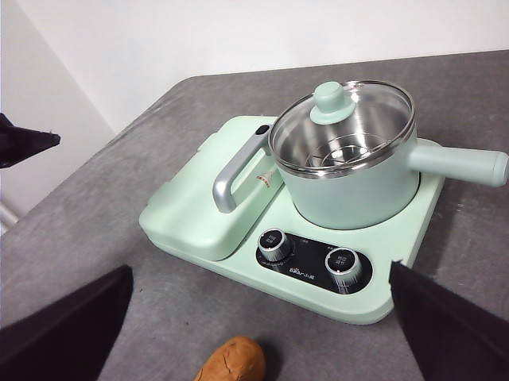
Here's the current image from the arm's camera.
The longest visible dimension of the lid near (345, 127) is 6.2 in.
